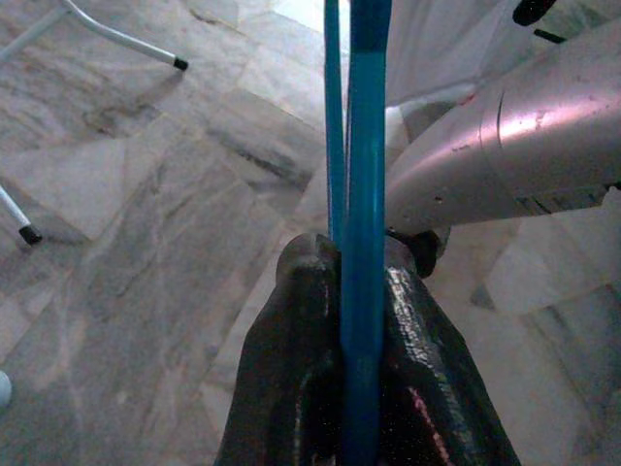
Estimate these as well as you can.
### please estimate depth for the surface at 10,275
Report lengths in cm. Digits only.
71.9

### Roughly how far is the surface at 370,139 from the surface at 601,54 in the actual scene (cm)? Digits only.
20.0

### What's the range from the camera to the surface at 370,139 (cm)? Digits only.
6.6

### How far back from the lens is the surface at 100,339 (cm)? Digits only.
69.1

